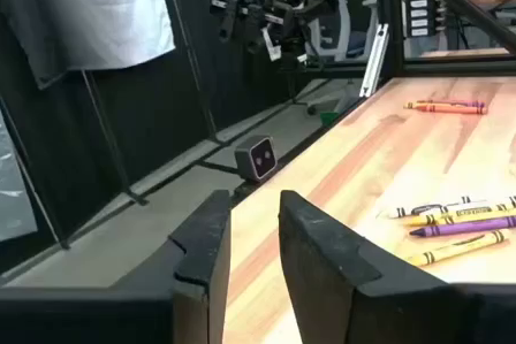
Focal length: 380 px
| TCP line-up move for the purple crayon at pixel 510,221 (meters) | 0.233 right, 0.115 down |
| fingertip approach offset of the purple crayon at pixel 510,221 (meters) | 0.181 |
